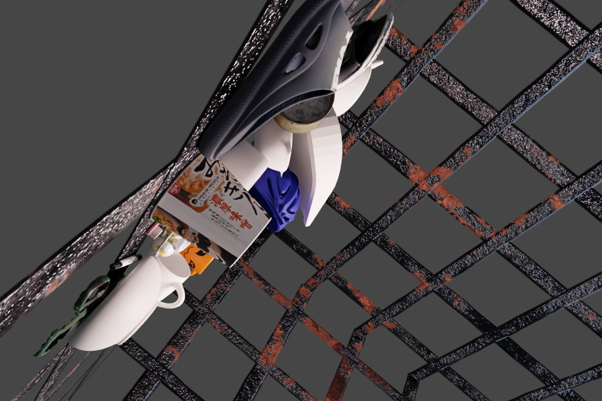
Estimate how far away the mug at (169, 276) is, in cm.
89.8
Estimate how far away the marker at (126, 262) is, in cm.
73.7
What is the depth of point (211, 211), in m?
0.62
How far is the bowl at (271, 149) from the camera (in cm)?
87.2
